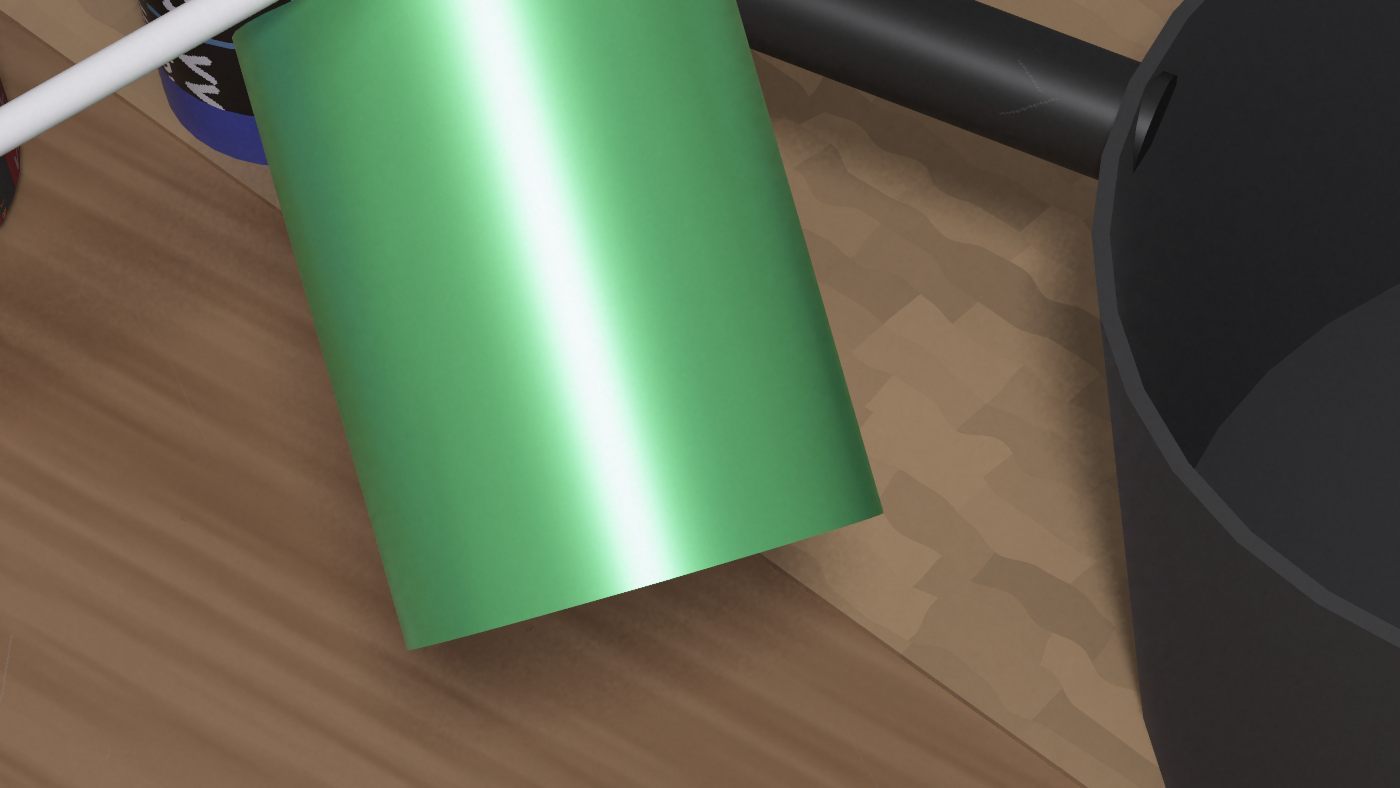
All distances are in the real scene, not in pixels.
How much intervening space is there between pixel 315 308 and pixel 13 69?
341 millimetres

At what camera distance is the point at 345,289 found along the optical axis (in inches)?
26.83

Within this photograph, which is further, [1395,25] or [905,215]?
[905,215]

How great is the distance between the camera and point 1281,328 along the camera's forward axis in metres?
0.917

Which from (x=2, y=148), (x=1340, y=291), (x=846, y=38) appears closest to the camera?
(x=2, y=148)

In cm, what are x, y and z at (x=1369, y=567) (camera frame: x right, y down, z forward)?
(12.3, 3.2, 89.1)

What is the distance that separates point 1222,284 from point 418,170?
25.8 cm

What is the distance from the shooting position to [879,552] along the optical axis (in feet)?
2.987

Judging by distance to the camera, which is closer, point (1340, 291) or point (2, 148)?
point (2, 148)

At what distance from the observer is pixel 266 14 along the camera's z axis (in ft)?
2.238

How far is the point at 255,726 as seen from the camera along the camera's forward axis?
90.3 cm

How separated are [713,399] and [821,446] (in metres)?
0.020

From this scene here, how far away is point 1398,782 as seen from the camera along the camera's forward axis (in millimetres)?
774

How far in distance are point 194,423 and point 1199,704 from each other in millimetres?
231

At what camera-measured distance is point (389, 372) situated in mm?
678

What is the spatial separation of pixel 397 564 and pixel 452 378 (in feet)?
0.107

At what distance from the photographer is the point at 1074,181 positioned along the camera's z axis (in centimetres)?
96.4

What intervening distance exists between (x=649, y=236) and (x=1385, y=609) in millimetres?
260

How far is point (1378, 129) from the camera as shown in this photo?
89.7 centimetres

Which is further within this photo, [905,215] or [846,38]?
[905,215]

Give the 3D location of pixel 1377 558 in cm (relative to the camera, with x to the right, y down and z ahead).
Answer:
(12.5, 3.0, 89.2)

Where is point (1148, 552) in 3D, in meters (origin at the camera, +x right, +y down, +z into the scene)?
(0.075, 0.026, 0.809)

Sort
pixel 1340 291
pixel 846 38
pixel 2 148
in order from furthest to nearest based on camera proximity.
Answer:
1. pixel 1340 291
2. pixel 846 38
3. pixel 2 148
